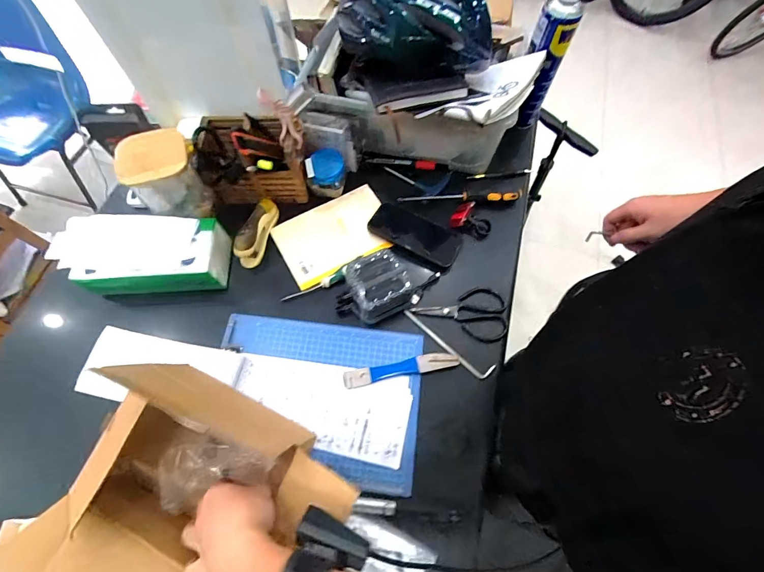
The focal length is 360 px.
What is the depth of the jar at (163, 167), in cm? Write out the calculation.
Opposite edges: (118, 144), (210, 215)
Real size across the line of sight ≈ 18.7 cm
Size in pixels = sqrt((210 - 118)^2 + (215 - 144)^2) = 116 px
Depth = focal length * real size / size in pixels = 360 * 18.7 / 116 = 58.0 cm
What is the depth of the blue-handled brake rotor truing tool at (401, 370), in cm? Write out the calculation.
Opposite edges: (343, 381), (457, 357)
Real size across the line of sight ≈ 17.6 cm
Size in pixels = sqrt((457 - 343)^2 + (381 - 357)^2) = 116 px
Depth = focal length * real size / size in pixels = 360 * 17.6 / 116 = 54.6 cm
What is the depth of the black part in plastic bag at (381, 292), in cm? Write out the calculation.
Opposite edges: (343, 274), (440, 274)
Real size across the line of sight ≈ 15.9 cm
Size in pixels = 440 - 343 = 97 px
Depth = focal length * real size / size in pixels = 360 * 15.9 / 97 = 59.0 cm
